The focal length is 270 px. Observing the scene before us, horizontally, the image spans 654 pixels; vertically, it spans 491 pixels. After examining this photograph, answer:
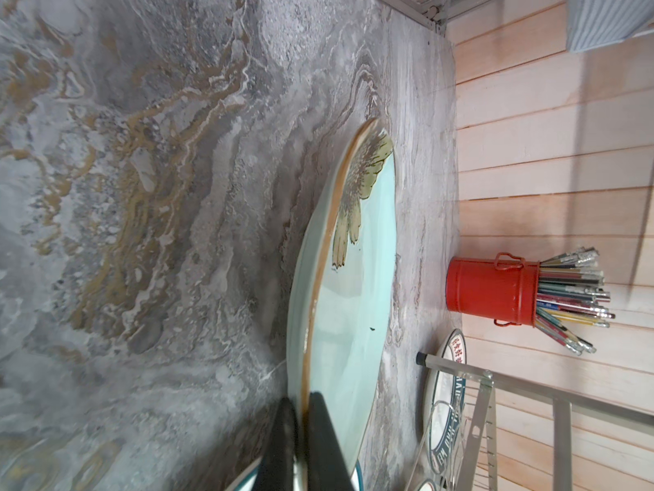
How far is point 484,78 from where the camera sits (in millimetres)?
477

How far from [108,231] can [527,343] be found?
2.260ft

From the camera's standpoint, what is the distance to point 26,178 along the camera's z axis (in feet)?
0.265

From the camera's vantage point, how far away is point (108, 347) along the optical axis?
10.0cm

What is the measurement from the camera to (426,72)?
0.366 m

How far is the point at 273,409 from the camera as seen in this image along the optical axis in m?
0.173

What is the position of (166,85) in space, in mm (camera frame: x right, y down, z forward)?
(-71, -65, 115)

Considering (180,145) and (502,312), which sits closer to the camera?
(180,145)

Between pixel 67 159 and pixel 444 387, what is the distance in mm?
535

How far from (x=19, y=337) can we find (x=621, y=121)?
63.0cm

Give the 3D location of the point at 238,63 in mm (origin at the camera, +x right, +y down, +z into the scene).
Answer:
(-48, -90, 145)

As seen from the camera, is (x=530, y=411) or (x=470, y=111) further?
(x=530, y=411)

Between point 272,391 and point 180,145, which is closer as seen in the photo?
point 180,145

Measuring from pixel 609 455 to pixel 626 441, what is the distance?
45 mm

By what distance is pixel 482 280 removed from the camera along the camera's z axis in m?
0.451

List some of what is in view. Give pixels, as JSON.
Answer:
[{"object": "pale green flower plate", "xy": [350, 298]}]

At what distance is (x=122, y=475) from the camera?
4.11 inches

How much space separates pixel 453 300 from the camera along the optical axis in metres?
0.477
